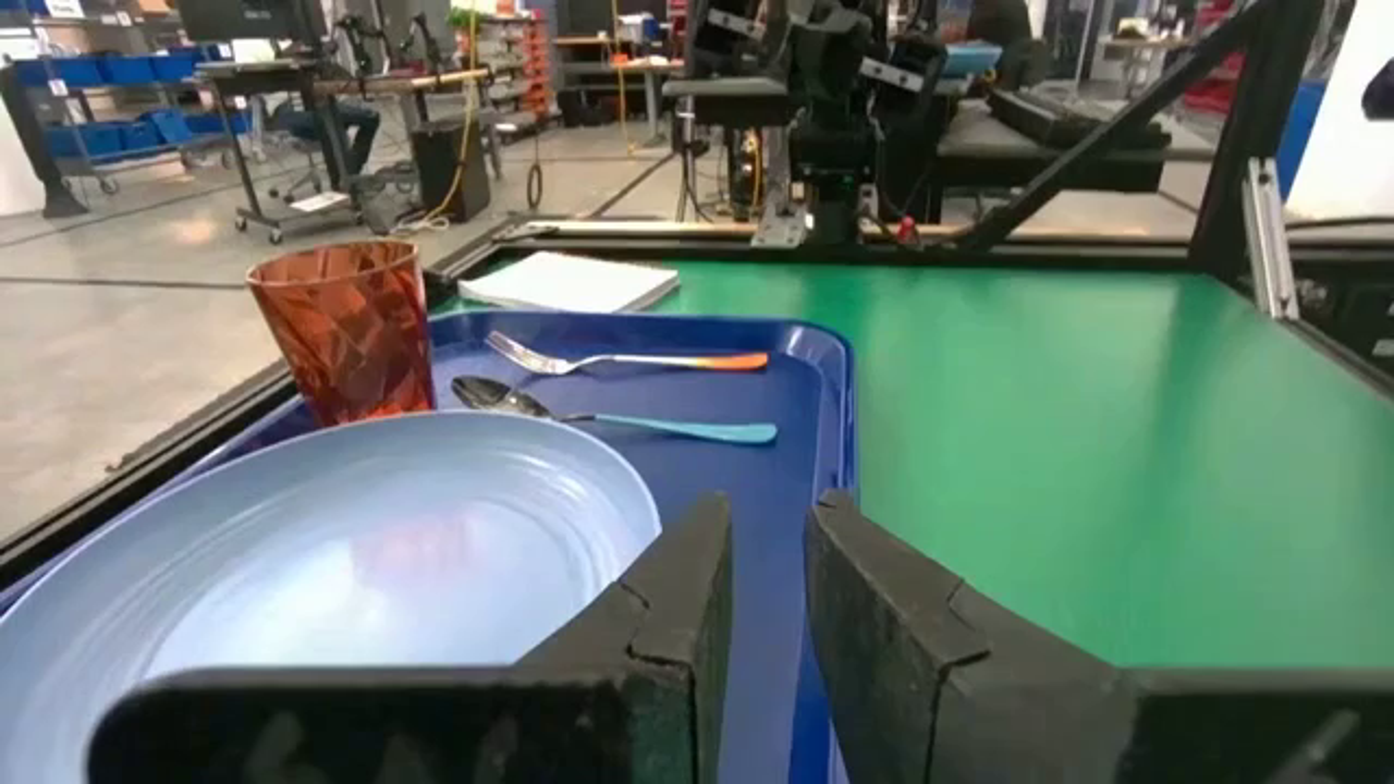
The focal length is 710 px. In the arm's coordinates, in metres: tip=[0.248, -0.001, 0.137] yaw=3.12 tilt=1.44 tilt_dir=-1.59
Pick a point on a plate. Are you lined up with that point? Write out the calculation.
Plate: at (373, 569)
Going straight down, the gripper lands: below the picture
Gap right in the picture ≈ -0.175 m
Gap up in the picture ≈ 0.171 m
Picture right, in the arm's axes = (cos(yaw), sin(yaw)) = (cos(3.12), sin(3.12)) = (-1.000, 0.022)
Picture up, in the arm's axes = (-sin(yaw), cos(yaw)) = (-0.022, -1.000)
Move = gap right × picture right + gap up × picture up = -0.175 × (-1.000, 0.022) + 0.171 × (-0.022, -1.000) = (0.171, -0.175) m
Goal = tip + move = (0.248, -0.001) + (0.171, -0.175) = (0.419, -0.176) m
Distance to move = √(0.171² + (-0.175)²) = 0.245 m
Lined up (within 0.02 m)? 0.245 ≥ 0.02, so no
